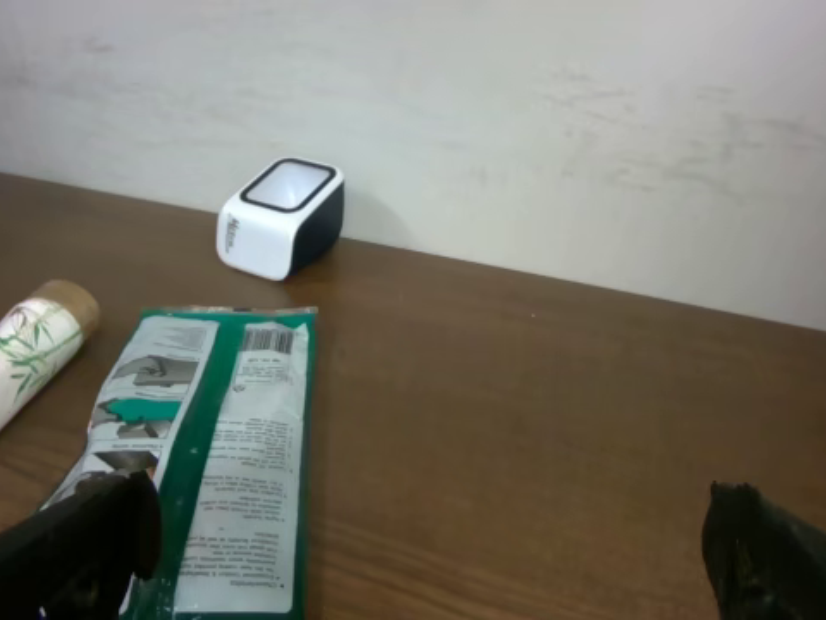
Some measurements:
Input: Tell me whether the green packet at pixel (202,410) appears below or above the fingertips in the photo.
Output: above
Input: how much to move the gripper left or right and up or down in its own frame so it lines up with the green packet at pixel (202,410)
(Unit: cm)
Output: 13.2 centimeters to the left, 12.6 centimeters down
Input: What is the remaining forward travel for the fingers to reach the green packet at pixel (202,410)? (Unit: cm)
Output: approximately 20.9 centimeters
